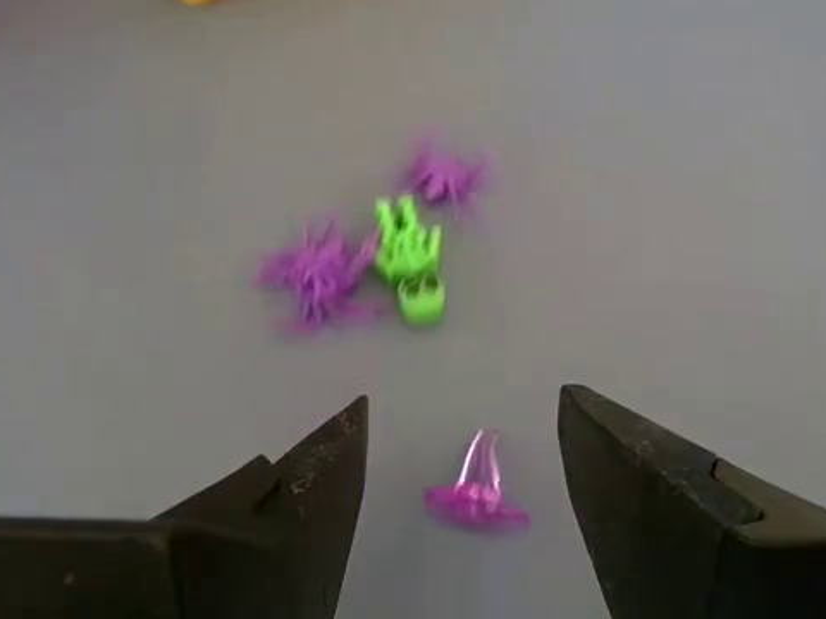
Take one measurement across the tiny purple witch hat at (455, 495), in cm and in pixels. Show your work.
Physical size: about 1.8 cm
Edge pixels: (428, 506), (499, 479)
Apparent size = sqrt((499 - 428)^2 + (506 - 479)^2) = 76 px
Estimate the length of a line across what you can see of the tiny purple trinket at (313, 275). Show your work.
Physical size: about 2.8 cm
Edge pixels: (268, 286), (370, 263)
Apparent size = sqrt((370 - 268)^2 + (286 - 263)^2) = 105 px
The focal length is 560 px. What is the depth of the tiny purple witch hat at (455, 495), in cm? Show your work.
Distance = focal length * physical size / apparent size = 560 * 1.8 / 76 = 13.3 cm
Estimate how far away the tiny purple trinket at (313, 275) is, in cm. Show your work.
Distance = focal length * physical size / apparent size = 560 * 2.8 / 105 = 14.9 cm
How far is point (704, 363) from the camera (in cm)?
14.5
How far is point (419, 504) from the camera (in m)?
0.128
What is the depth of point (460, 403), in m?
0.137
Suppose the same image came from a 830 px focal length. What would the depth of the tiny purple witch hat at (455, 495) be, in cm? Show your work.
Distance = focal length * physical size / apparent size = 830 * 1.8 / 76 = 19.7 cm
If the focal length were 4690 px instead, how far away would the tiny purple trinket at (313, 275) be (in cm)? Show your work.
Distance = focal length * physical size / apparent size = 4690 * 2.8 / 105 = 125.1 cm
